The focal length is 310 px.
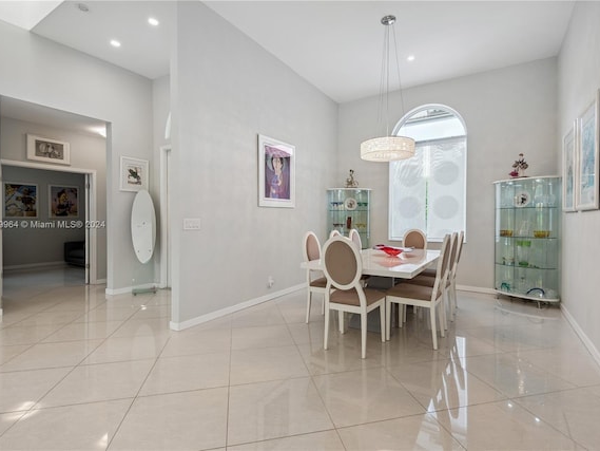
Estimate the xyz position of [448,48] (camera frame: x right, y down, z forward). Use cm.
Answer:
(197, -234, 405)

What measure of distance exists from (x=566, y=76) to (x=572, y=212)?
1.69m

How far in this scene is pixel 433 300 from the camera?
2665 mm

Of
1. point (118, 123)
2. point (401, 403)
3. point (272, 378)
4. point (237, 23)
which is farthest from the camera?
point (118, 123)

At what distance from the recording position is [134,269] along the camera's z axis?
4891 millimetres

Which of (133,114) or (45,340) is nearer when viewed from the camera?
(45,340)

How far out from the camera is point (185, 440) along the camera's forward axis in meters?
1.56

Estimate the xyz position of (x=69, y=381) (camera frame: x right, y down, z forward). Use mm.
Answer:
(-1568, 1063, 2148)

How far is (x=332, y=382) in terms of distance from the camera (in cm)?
210

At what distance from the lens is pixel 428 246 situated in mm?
5227

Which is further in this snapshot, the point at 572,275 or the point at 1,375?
the point at 572,275

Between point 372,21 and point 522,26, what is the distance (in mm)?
1777

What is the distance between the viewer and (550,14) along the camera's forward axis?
3337mm

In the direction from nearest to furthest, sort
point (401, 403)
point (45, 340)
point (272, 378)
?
point (401, 403)
point (272, 378)
point (45, 340)

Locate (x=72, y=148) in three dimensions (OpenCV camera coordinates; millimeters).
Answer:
(-3950, -1337, 5488)

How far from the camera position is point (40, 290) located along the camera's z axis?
4.89 metres

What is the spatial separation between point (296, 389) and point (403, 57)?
172 inches

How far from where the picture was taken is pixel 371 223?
5766 mm

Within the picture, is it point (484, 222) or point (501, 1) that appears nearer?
point (501, 1)

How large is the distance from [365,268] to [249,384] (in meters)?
1.28

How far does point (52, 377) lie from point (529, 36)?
19.4ft

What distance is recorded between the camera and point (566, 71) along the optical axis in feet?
11.8

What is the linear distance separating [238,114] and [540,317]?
4.28m
